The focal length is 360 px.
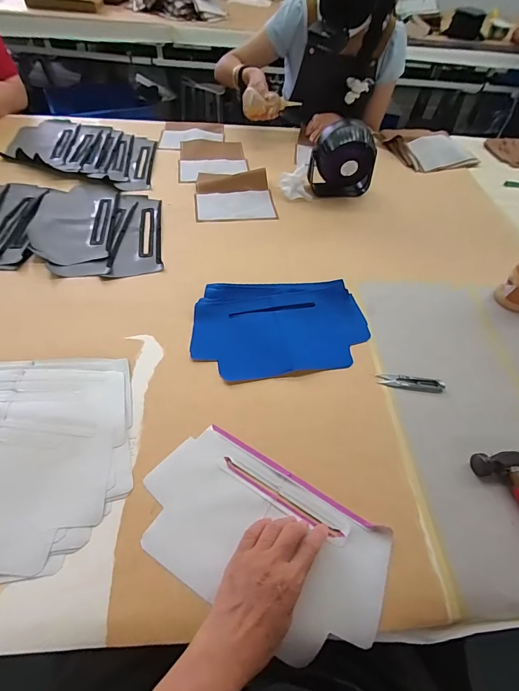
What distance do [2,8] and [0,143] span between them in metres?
1.448

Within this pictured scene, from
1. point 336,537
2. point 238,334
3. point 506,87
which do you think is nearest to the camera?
point 336,537

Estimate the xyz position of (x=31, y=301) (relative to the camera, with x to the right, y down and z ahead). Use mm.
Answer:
(-397, -76, 623)

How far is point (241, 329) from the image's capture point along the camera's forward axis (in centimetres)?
60.9

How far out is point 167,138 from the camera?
1.021 meters

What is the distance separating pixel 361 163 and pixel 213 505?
80.3cm

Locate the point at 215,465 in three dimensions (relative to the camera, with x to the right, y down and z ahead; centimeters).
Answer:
(-5.7, 15.5, 46.2)

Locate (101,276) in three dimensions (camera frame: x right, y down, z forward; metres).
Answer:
(-0.297, -0.130, 0.671)

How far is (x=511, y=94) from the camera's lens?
196.8 centimetres

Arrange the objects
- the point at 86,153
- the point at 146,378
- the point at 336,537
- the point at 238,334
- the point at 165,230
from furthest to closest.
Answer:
the point at 86,153, the point at 165,230, the point at 238,334, the point at 146,378, the point at 336,537

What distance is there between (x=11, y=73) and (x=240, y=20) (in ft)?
4.534

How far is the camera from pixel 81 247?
71.3 cm

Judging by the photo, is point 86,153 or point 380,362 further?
point 86,153

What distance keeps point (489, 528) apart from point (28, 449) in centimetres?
58.3

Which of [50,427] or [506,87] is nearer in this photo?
[50,427]

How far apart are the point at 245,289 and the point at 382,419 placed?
323 mm

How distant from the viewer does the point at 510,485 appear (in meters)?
0.456

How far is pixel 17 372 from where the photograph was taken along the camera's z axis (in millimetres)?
521

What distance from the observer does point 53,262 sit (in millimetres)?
679

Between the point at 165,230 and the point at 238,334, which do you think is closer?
the point at 238,334

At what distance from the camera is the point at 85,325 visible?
601 millimetres

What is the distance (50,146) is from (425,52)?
230.9 centimetres

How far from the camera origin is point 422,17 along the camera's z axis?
1938 mm
